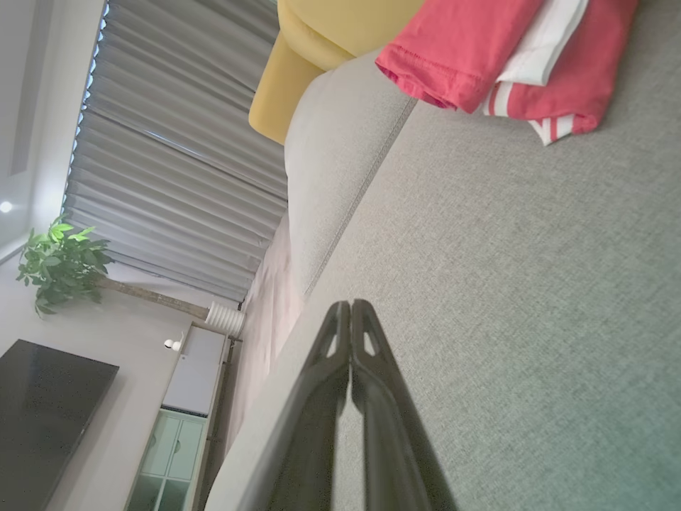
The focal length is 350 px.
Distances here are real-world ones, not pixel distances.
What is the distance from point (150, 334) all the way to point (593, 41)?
3.67 metres

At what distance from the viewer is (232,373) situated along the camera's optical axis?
3024 mm

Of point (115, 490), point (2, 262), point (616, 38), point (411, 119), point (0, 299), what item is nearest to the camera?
point (616, 38)

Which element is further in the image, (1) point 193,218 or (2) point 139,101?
(1) point 193,218

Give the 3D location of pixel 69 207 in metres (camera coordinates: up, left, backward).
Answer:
(0.492, 2.791, -3.622)

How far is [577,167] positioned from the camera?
6.33 inches

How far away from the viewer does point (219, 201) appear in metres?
3.82

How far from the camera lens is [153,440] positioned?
80.32 inches

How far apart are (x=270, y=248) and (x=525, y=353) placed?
3.75 meters

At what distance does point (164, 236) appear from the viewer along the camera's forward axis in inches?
152.81

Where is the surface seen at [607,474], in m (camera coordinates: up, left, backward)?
(-0.074, -0.091, -0.108)

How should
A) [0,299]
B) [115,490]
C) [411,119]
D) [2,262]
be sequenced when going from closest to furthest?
1. [411,119]
2. [115,490]
3. [0,299]
4. [2,262]

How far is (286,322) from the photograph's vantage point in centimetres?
203.1

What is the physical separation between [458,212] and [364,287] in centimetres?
10.7

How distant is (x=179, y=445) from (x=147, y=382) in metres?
0.87

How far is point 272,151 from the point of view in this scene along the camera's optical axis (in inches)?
144.70

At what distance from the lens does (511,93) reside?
184 millimetres

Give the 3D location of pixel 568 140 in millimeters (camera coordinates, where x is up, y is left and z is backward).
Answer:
(56, -112, -171)

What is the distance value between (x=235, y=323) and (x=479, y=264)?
11.738 ft

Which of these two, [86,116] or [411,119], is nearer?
[411,119]

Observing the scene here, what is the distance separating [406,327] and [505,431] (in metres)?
0.09

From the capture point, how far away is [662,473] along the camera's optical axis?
96 mm

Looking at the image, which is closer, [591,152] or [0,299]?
[591,152]
